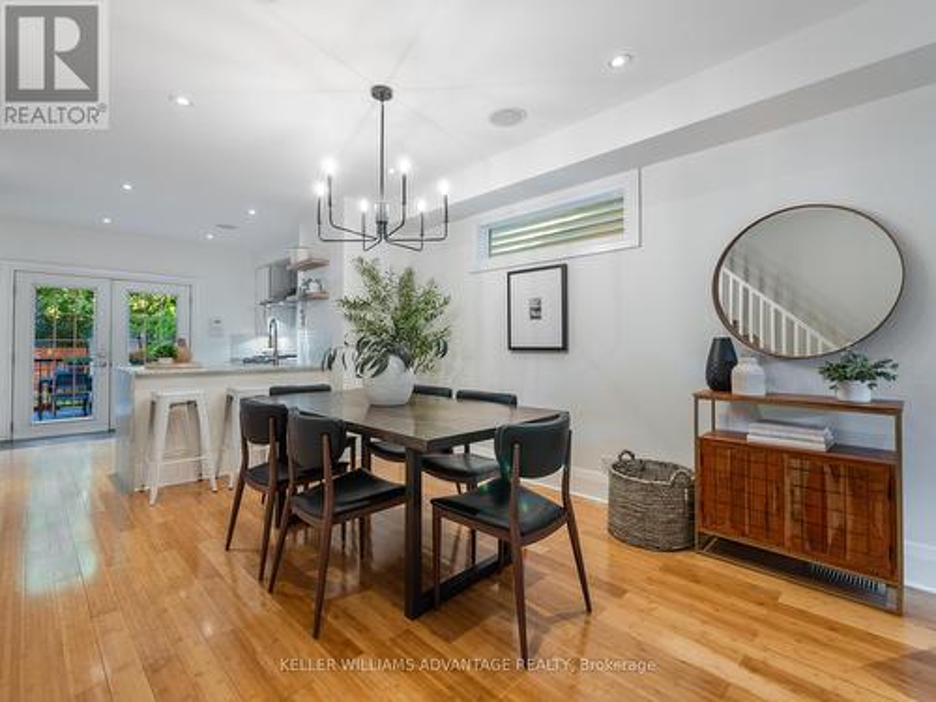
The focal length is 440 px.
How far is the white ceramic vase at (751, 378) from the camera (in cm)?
249.2
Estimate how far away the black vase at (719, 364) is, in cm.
261.5
